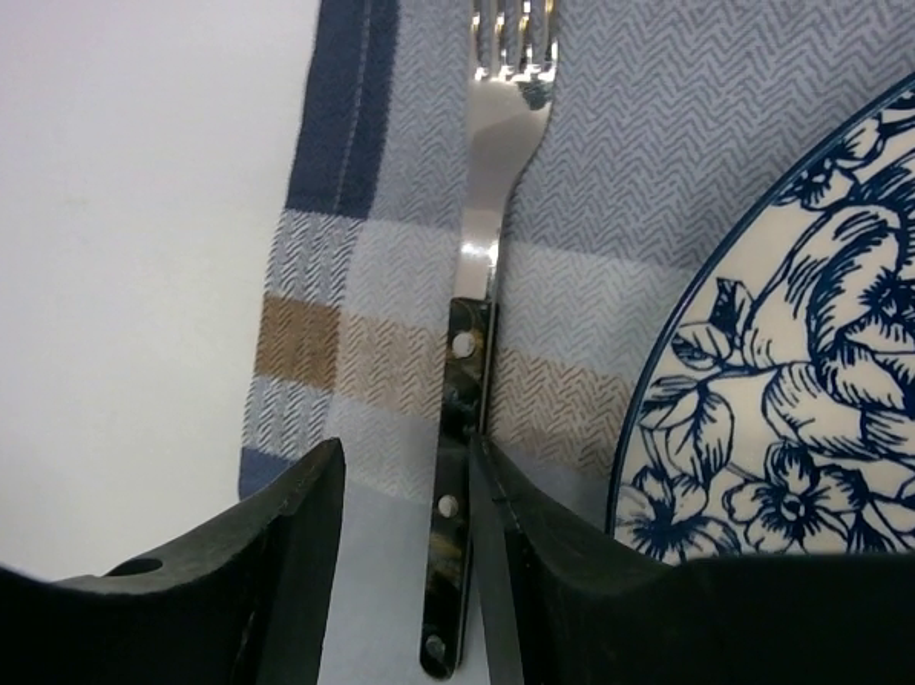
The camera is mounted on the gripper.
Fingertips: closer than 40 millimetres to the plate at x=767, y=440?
No
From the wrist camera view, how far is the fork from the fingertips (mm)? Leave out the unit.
106
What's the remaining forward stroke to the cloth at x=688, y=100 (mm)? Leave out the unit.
49
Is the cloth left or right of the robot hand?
right
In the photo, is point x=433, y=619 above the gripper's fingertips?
No
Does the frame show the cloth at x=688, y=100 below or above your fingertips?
Above
